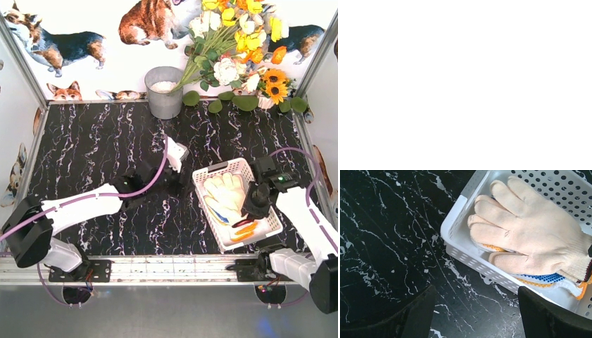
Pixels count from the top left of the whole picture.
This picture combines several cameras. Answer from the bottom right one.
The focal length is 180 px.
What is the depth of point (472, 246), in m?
0.302
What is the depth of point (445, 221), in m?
0.215
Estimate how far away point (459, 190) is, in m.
0.319
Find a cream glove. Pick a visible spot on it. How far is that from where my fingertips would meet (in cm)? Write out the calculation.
Where the fingertips would meet: pixel (476, 289), depth ≈ 14.9 cm
Cream glove: pixel (531, 230), depth ≈ 28.0 cm
Forward = object depth - fingertip depth = 28.0 - 14.9 = 13.1 cm
Right of the fingertips ≈ 8.5 cm
Down from the fingertips ≈ -7.7 cm
Straight-line distance = sqrt(forward^2 + right^2 + down^2) = sqrt(13.1^2 + 8.5^2 + (-7.7)^2) = 17.4 cm
